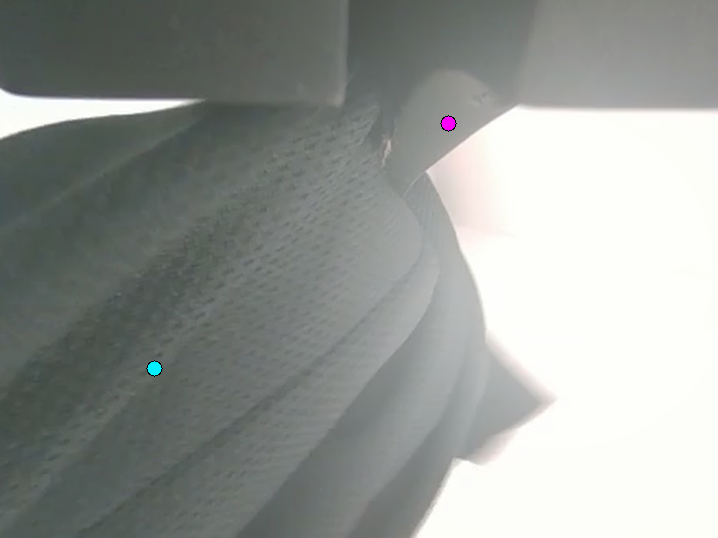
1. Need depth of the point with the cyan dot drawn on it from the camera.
about 8.5 cm
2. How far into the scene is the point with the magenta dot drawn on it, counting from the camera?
about 8.5 cm
